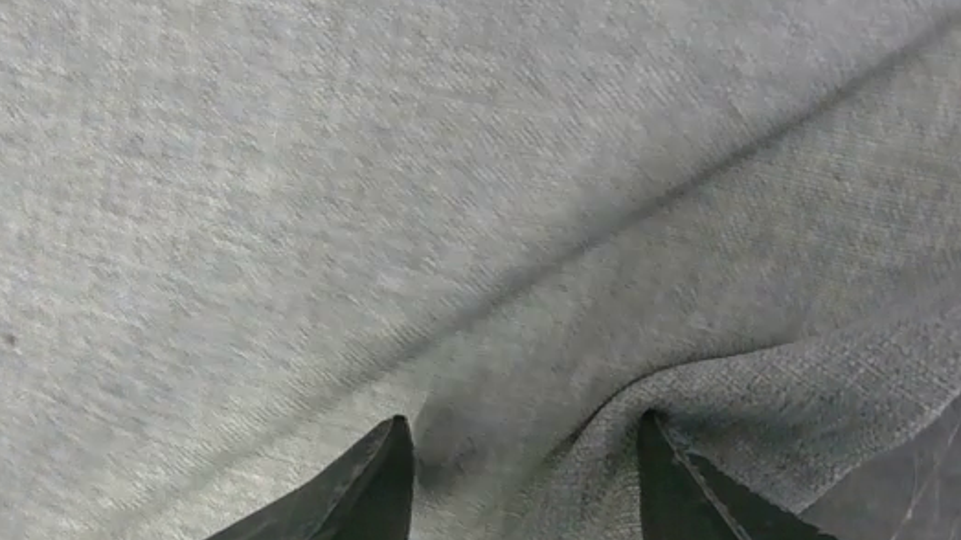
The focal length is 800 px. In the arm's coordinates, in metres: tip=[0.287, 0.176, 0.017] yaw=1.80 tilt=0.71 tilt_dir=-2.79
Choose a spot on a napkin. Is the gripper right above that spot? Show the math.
Napkin: at (307, 142)
Spot straight below the gripper: (528, 424)
Error right in the image ≈ -0.044 m
Error up in the image ≈ 0.055 m
Image right, in the arm's axes = (cos(yaw), sin(yaw)) = (cos(1.80), sin(1.80)) = (-0.227, 0.974)
Image up, in the arm's axes = (-sin(yaw), cos(yaw)) = (-0.974, -0.227)
Move = error right × image right + error up × image up = -0.044 × (-0.227, 0.974) + 0.055 × (-0.974, -0.227) = (-0.044, -0.055) m
New position = tip + move = (0.287, 0.176) + (-0.044, -0.055) = (0.243, 0.121) m
Length of the move = √((-0.044)² + (-0.055)²) = 0.070 m
Lined up (within 0.02 m)? 0.070 ≥ 0.02, so no
